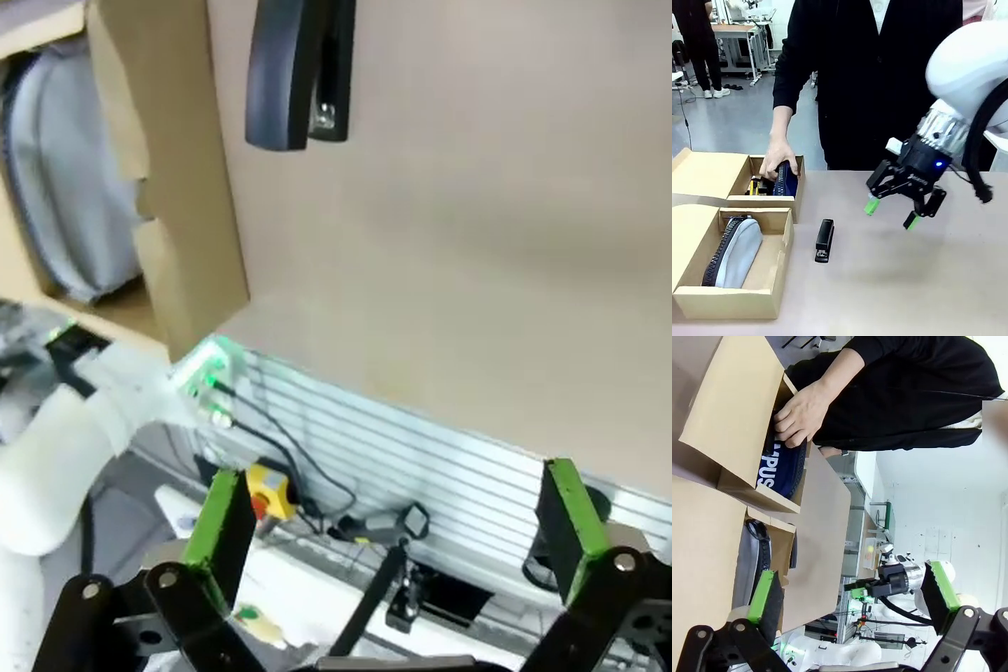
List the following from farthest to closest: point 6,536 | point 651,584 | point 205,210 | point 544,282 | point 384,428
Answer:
point 384,428 → point 6,536 → point 205,210 → point 544,282 → point 651,584

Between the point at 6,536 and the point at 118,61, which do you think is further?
the point at 6,536

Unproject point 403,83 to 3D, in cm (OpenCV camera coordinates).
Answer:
(3.3, -12.9, 24.1)

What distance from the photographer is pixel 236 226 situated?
362 millimetres

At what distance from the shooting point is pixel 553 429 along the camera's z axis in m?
0.315

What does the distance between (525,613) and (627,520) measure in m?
0.299

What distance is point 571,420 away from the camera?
0.304 meters

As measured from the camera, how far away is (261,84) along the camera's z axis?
225 millimetres

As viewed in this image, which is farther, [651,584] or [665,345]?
[665,345]

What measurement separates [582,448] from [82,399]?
1.796 ft

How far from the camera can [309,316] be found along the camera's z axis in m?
0.375

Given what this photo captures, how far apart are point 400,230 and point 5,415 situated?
2.456 m

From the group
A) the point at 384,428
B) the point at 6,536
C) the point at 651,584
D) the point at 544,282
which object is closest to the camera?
the point at 651,584

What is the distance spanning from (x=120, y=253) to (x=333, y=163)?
0.670ft

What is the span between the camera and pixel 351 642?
1.613 ft

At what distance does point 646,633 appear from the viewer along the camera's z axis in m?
0.080

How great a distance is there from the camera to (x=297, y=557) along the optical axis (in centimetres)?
83.8

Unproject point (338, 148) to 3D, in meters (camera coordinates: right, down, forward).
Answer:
(0.000, -0.107, 0.284)

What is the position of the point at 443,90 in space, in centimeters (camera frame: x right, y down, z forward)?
(5.2, -12.1, 23.2)

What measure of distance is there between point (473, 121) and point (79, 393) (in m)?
0.551

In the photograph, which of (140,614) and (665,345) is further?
(665,345)

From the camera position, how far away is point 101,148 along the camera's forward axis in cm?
34.4

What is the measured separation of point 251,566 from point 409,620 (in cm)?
34.6
